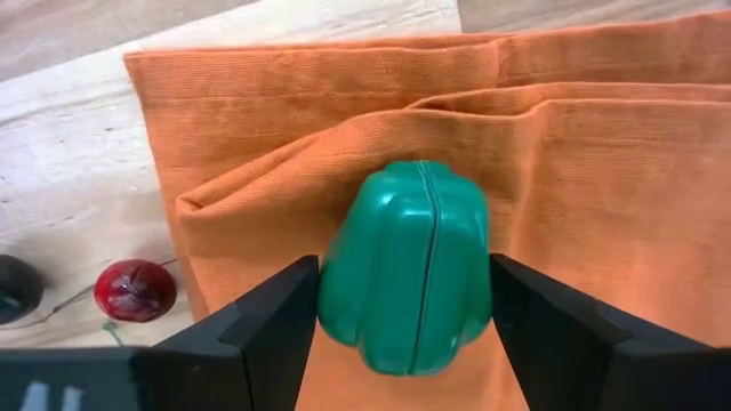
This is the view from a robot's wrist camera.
From where this photo was taken, how far away is the green toy pepper? (Unit: cm) No need to be exact. Spell it out. -> eight centimetres
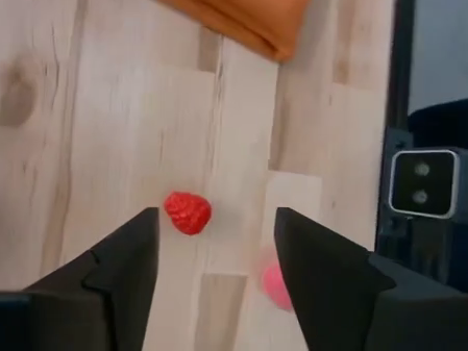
From where this photo was taken, how far away is the small red raspberry? (Unit: cm) No need to be exact. Spell it out. -> nineteen centimetres
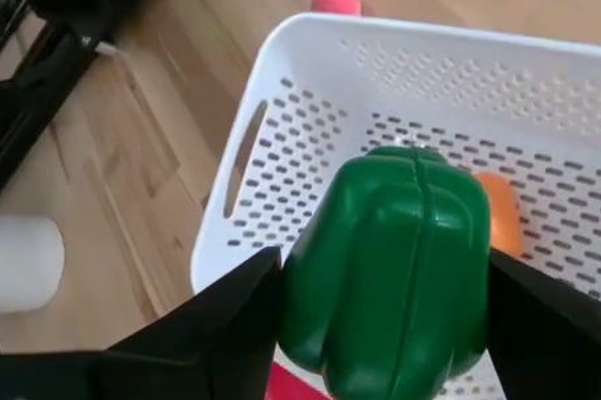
From where this photo was taken, how far away is the tupperware at (305,97)? (Unit: cm) No need to be exact. Spell it out. -> twenty-four centimetres
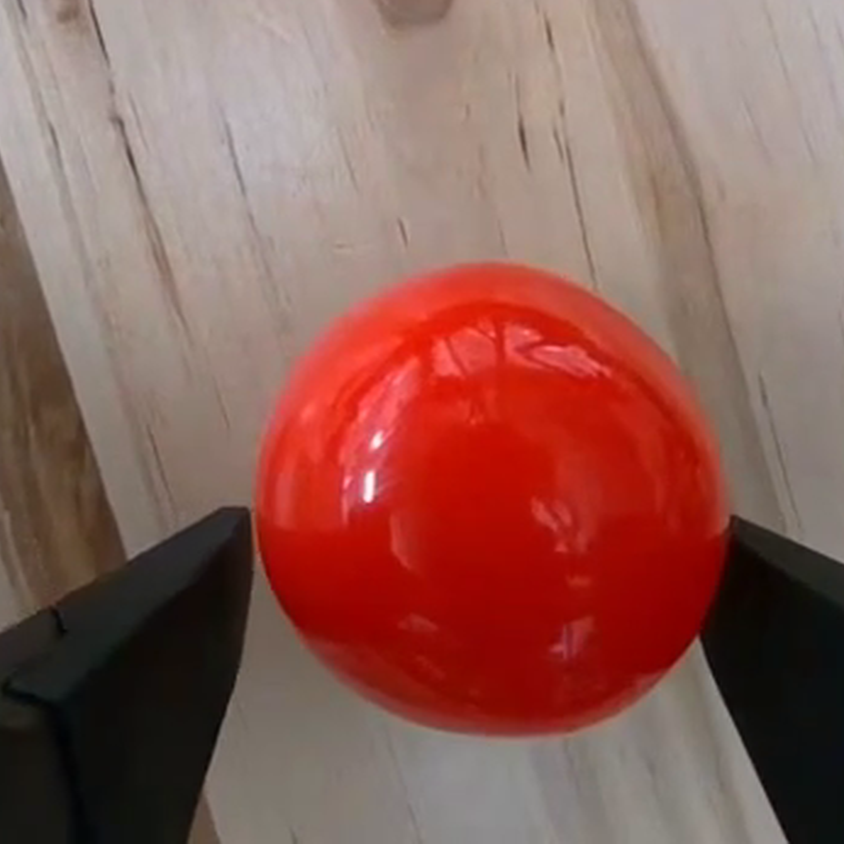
From where this photo was taken, how far away is the red ball? (Unit: cm) No need to be exact. Spell it out. -> eight centimetres
